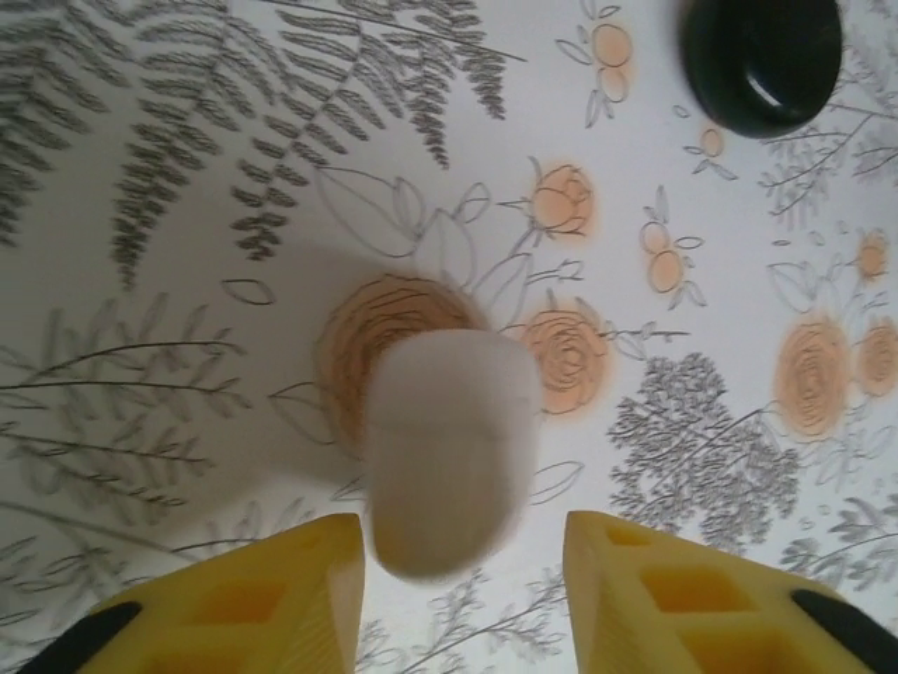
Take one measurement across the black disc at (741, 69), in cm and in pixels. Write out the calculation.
Physical size ≈ 4.5 cm
Edges: (684, 69), (839, 69)
Size in the image = 839 − 684 = 155 px
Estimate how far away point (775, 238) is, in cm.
17.3
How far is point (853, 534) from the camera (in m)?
0.199
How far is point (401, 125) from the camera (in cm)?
11.7
